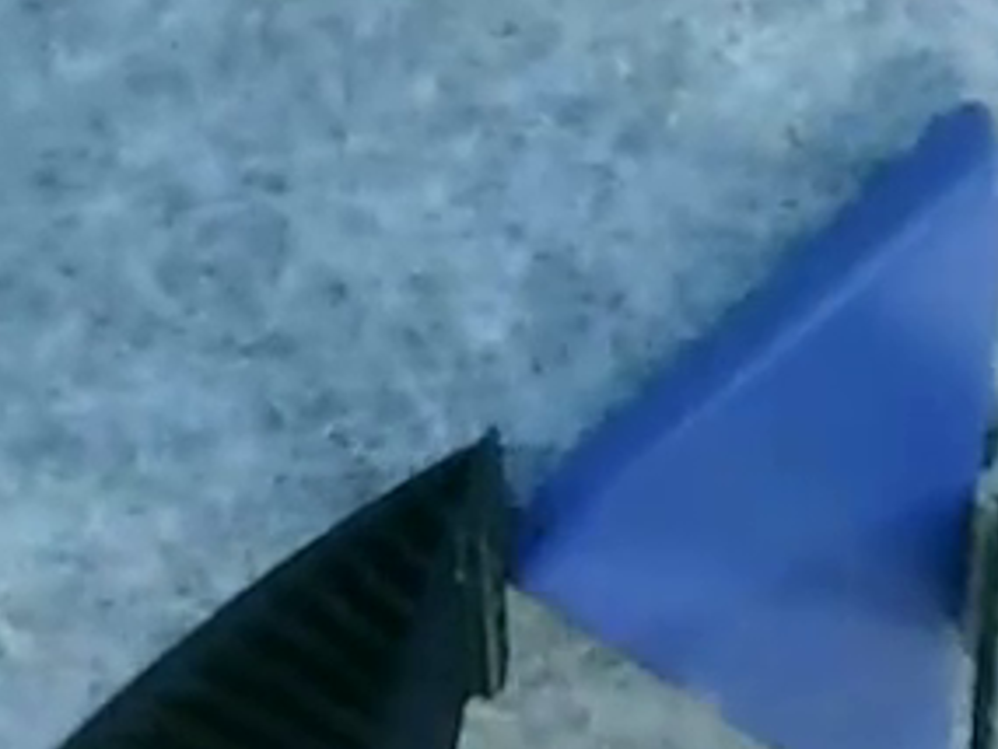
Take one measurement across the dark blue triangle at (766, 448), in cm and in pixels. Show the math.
Physical size ~ 2.7 cm
Opposite edges: (599, 428), (978, 474)
Size in pixels = sqrt((978 - 599)**2 + (474 - 428)**2) = 382 px
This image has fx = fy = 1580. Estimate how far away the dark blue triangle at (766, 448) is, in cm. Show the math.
Distance from the camera = focal length * physical size / size in pixels = 1580 * 2.7 / 382 = 11.2 cm
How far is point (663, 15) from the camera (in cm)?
9.9
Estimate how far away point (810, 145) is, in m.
0.105
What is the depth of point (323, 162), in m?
0.104
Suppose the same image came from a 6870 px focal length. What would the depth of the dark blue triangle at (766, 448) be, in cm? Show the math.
Distance from the camera = focal length * physical size / size in pixels = 6870 * 2.7 / 382 = 48.6 cm
